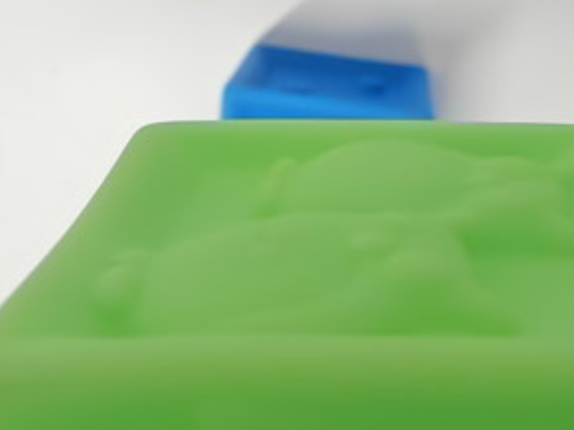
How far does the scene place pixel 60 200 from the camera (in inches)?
12.61

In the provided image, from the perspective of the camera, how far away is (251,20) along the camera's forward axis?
0.292 metres

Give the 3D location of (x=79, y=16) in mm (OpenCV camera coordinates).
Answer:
(-60, -58, 297)

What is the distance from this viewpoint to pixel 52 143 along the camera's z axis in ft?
1.028

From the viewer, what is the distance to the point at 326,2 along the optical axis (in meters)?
0.288

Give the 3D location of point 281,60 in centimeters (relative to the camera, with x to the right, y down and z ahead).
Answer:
(-0.2, -4.5, 28.6)

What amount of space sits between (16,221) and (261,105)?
0.114 meters

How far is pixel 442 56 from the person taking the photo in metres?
0.290

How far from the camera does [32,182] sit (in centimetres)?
31.9

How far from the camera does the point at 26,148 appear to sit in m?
0.315

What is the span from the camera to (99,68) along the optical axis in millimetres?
303

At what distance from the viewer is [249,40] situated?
0.967 feet

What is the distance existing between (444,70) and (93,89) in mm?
105

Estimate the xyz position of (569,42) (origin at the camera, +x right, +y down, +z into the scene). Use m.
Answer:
(0.083, -0.051, 0.285)
